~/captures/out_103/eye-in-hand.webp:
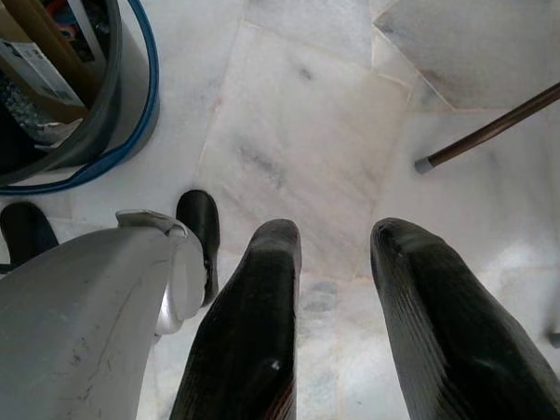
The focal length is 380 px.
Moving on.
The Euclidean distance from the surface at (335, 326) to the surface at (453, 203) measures 32 cm.
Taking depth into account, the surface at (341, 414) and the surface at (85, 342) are 72 cm apart.
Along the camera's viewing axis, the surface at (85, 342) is 14 cm out.
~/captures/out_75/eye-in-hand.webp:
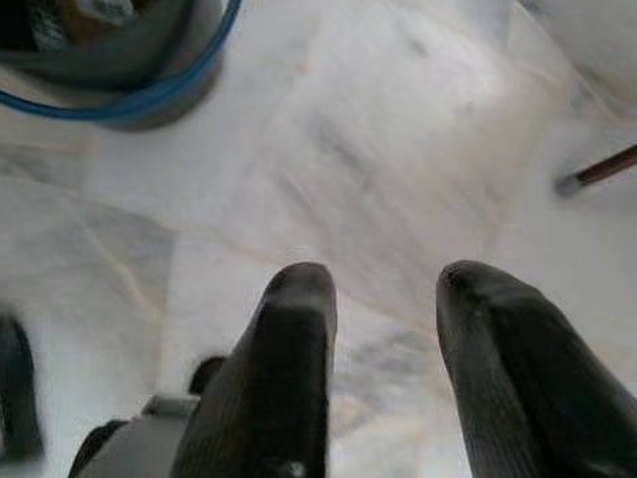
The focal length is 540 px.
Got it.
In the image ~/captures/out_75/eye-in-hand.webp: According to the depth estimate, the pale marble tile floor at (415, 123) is 71 cm from the camera.
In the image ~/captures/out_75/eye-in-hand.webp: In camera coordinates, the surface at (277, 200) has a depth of 70 cm.
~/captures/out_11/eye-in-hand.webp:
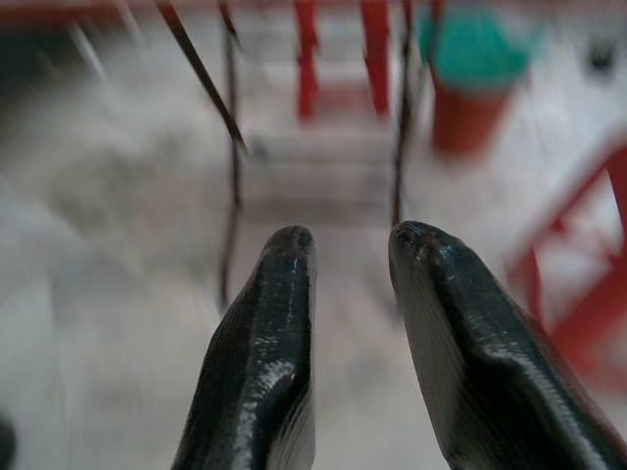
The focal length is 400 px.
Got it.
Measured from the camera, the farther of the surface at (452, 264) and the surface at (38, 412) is the surface at (38, 412).
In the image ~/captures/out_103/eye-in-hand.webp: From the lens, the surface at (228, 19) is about 63 cm away.
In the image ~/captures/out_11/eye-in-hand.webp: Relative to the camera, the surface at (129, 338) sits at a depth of 92 cm.
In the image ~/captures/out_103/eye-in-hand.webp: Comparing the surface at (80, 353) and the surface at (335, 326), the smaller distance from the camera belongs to the surface at (80, 353).
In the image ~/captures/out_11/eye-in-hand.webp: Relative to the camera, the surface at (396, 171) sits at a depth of 85 cm.
